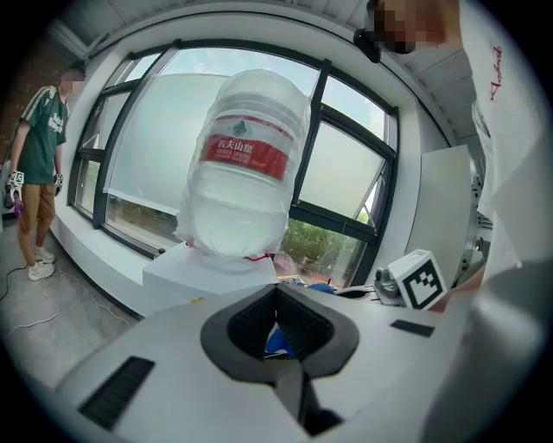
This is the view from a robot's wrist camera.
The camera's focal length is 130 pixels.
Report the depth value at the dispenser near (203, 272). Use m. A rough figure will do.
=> 0.24 m
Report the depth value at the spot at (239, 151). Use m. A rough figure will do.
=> 0.21 m
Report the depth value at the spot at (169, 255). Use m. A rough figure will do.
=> 0.26 m
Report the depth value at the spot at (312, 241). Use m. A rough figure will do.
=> 1.14 m
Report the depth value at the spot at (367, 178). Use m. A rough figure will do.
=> 1.08 m
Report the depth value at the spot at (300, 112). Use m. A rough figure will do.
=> 0.24 m
